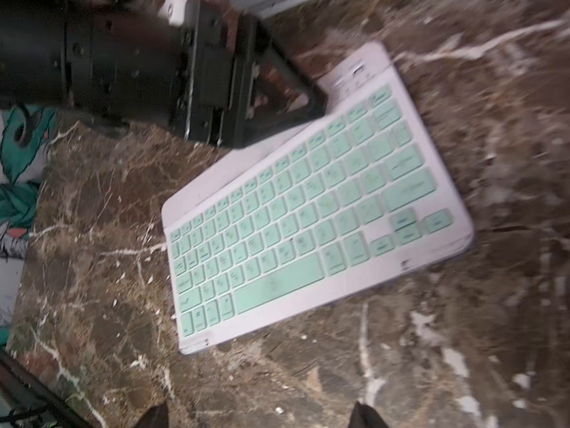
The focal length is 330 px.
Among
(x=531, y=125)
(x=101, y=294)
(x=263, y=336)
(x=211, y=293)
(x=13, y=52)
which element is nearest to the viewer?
(x=13, y=52)

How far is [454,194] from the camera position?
0.660ft

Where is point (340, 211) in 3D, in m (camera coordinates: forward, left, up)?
(0.235, -0.038, 0.001)

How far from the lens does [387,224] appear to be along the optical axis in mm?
217

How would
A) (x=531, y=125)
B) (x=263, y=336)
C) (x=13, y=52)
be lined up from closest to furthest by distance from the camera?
(x=13, y=52)
(x=531, y=125)
(x=263, y=336)

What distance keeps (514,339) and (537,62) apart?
0.140 metres

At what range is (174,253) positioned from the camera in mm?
321

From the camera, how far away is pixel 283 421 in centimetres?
22.4

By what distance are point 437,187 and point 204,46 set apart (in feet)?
0.497

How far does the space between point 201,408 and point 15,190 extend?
1.824 feet

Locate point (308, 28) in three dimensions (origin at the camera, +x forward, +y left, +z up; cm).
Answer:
(29.1, -1.8, 14.6)

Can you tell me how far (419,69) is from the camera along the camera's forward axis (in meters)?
0.231

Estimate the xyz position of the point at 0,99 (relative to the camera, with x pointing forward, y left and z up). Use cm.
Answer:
(14.4, 13.4, 5.0)

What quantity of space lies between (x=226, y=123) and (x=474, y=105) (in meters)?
0.147

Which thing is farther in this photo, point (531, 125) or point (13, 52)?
point (531, 125)

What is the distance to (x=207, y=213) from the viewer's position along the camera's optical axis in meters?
0.307

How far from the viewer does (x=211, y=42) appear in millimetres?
161

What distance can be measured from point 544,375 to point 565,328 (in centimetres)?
2.3

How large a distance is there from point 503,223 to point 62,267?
1.697 ft

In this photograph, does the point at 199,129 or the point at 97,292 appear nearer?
the point at 199,129

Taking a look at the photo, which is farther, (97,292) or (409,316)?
(97,292)

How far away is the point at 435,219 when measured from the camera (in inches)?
8.00

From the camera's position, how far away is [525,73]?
0.652 feet
